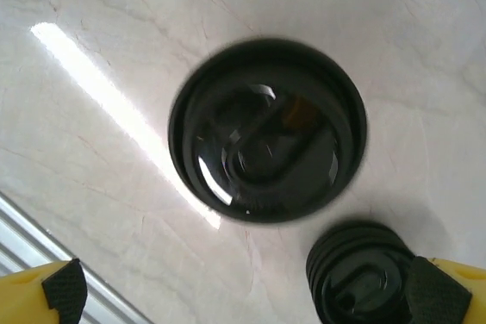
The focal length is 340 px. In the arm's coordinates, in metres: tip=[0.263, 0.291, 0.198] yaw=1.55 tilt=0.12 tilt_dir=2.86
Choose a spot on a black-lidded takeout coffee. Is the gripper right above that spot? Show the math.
Black-lidded takeout coffee: pixel (367, 288)
Where the gripper would land: (240, 187)
Error right in the image: about 0.104 m
Error up in the image: about -0.136 m
Image right, in the arm's axes = (cos(yaw), sin(yaw)) = (cos(1.55), sin(1.55)) = (0.021, 1.000)
Image up, in the arm's axes = (-sin(yaw), cos(yaw)) = (-1.000, 0.021)
Move = error right * image right + error up * image up = 0.104 * (0.021, 1.000) + (-0.136) * (-1.000, 0.021) = (0.138, 0.101) m
Target = tip + move = (0.263, 0.291) + (0.138, 0.101) = (0.401, 0.392) m
Length of the move = sqrt(0.138^2 + 0.101^2) = 0.171 m
Lined up (within 0.02 m)? 0.171 >= 0.02, so no
